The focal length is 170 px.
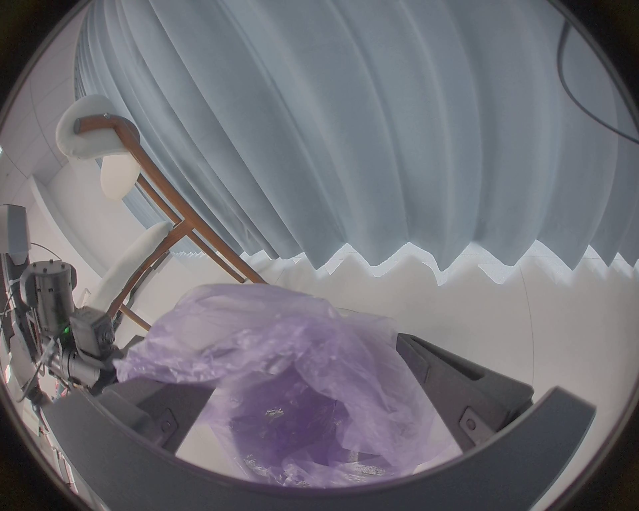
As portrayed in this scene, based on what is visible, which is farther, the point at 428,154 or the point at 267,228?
the point at 267,228

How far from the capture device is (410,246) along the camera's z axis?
1.583ft

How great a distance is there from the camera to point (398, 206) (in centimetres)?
38.3

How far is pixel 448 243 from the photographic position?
319mm

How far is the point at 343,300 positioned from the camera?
0.481m

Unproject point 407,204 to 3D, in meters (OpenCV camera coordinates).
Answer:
(0.218, -0.125, 0.387)

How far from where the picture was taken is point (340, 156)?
29.0 centimetres

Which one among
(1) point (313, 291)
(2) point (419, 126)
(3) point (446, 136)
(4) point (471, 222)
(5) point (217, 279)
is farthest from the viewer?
(5) point (217, 279)

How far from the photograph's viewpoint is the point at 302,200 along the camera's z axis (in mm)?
444

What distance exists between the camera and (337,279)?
54.4 cm

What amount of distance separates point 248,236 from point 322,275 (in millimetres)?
377

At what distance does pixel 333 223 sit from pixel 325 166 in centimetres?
17.3

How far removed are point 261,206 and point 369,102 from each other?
41.4cm

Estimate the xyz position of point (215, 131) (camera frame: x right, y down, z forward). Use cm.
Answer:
(-28.2, -34.0, 36.3)

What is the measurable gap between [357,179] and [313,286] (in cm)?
37.2

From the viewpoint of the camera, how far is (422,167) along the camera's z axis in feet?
0.922

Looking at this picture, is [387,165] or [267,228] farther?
[267,228]

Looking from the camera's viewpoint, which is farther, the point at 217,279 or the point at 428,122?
the point at 217,279

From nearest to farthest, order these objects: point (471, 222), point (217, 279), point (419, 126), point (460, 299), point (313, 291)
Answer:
point (419, 126) < point (471, 222) < point (460, 299) < point (313, 291) < point (217, 279)

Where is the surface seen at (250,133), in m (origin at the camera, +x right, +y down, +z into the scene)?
(-0.151, -0.273, 0.319)

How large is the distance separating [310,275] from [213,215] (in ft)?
1.677

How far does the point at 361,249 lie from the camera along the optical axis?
48.9 centimetres

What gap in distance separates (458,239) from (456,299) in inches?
5.57
